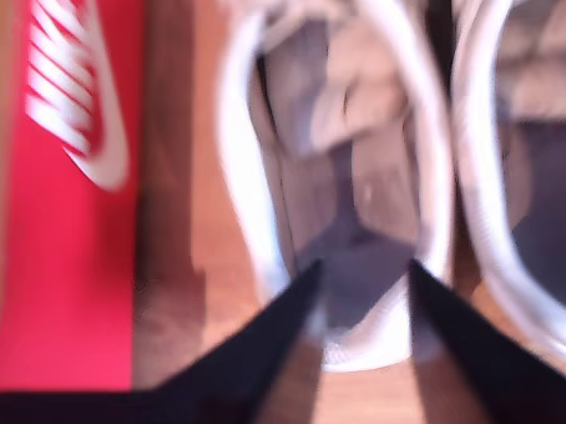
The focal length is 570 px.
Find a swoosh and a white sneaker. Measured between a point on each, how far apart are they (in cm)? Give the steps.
Swoosh: pixel (105, 167), depth ≈ 26.7 cm
White sneaker: pixel (334, 124), depth ≈ 23.2 cm
Difference across the image ≈ 11.1 cm
Depth difference = 26.7 - 23.2 = 3.5 cm
Total distance = sqrt(difference across the image^2 + depth difference^2) = sqrt(11.1^2 + 3.5^2) = 11.6 cm
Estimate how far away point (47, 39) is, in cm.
23.4
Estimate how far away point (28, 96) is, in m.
0.23
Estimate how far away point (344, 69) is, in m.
0.23
